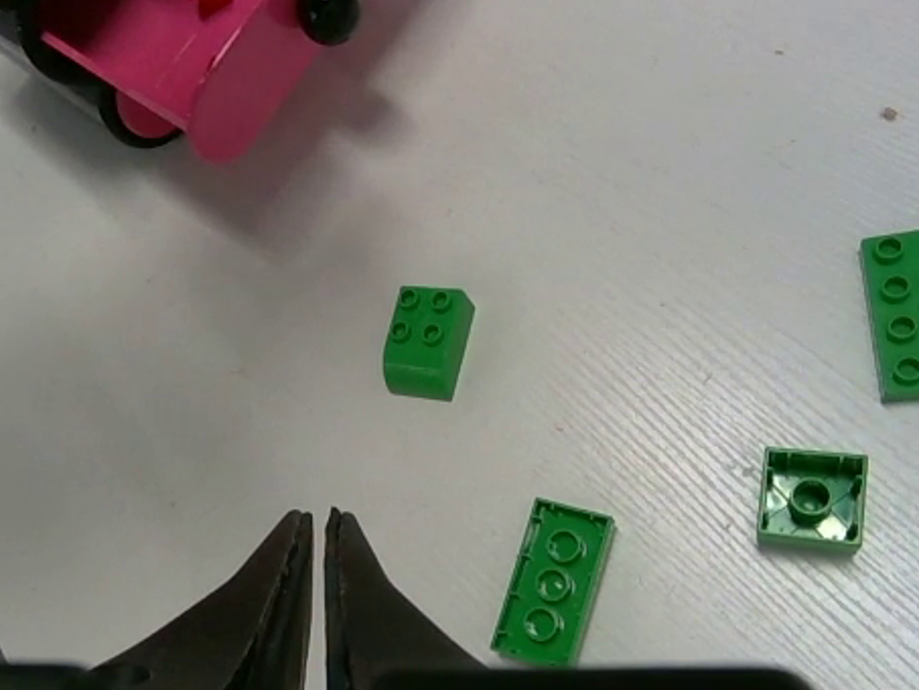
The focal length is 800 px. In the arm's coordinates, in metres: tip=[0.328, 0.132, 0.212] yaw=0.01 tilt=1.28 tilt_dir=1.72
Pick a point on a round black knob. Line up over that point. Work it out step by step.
Round black knob: at (327, 3)
Where the gripper would land: (540, 641)
Gap right in the image ≈ -0.059 m
Gap up in the image ≈ 0.281 m
Image right, in the arm's axes = (cos(yaw), sin(yaw)) = (cos(0.01), sin(0.01)) = (1.000, 0.010)
Image up, in the arm's axes = (-sin(yaw), cos(yaw)) = (-0.010, 1.000)
Move = gap right * image right + gap up * image up = -0.059 * (1.000, 0.010) + 0.281 * (-0.010, 1.000) = (-0.062, 0.280) m
Target = tip + move = (0.328, 0.132) + (-0.062, 0.280) = (0.266, 0.412) m
Length of the move = sqrt((-0.062)^2 + 0.280^2) = 0.287 m
Lined up to begin with (within 0.02 m)? 0.287 >= 0.02, so no
